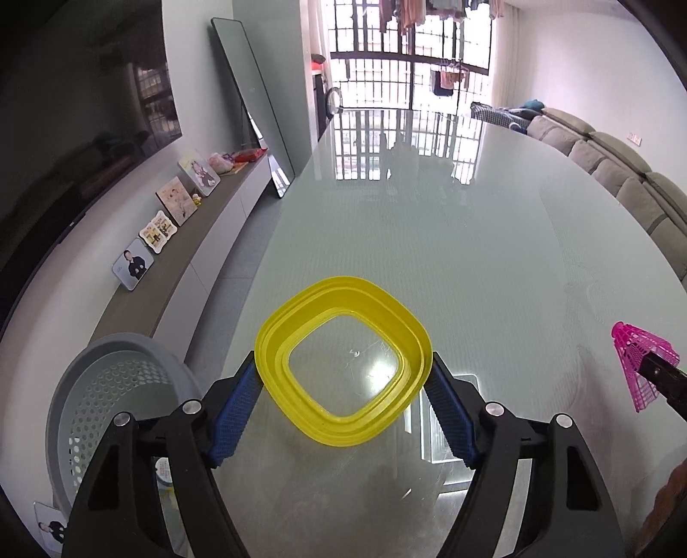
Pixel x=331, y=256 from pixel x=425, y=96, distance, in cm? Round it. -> 393 centimeters or so.
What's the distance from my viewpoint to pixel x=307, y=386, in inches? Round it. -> About 6 inches from the camera.
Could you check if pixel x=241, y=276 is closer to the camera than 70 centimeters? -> no
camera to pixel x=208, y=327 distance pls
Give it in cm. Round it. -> Depth: 107 centimeters.
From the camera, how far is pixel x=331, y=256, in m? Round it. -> Around 0.24 meters.
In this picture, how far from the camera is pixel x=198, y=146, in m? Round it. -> It's 1.18 meters away.
